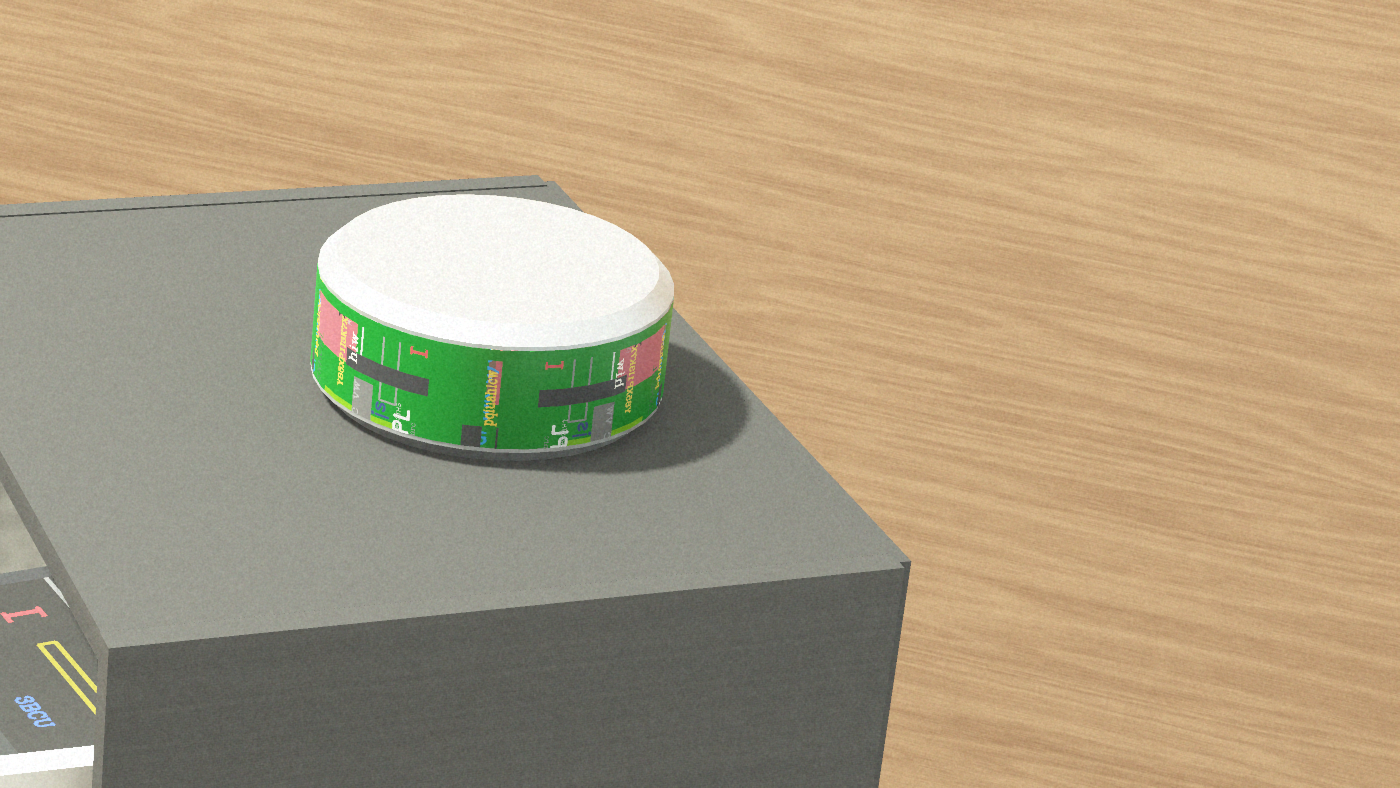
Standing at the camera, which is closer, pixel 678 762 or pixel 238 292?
pixel 678 762

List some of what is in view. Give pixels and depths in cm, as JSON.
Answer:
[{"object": "can", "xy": [491, 327], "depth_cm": 90.5}]

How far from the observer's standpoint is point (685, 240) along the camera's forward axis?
2961 mm

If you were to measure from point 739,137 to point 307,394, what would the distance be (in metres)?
1.987

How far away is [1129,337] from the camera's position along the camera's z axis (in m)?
2.885

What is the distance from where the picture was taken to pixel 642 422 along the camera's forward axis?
93.7 cm

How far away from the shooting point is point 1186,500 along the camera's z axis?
2920 mm

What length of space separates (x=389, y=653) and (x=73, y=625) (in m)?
0.140

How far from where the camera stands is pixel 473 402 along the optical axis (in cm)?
91.0

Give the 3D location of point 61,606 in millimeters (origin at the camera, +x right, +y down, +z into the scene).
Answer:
(-156, 52, 966)

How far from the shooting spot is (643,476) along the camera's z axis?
0.921 metres

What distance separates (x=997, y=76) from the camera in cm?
283.9

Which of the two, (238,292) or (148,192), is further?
(148,192)

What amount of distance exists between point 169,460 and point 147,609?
72mm

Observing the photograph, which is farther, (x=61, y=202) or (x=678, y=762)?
(x=61, y=202)

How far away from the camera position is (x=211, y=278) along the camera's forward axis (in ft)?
3.274

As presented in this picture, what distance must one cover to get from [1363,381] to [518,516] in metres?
2.017

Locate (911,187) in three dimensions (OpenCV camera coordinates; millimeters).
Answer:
(154, -151, 2891)
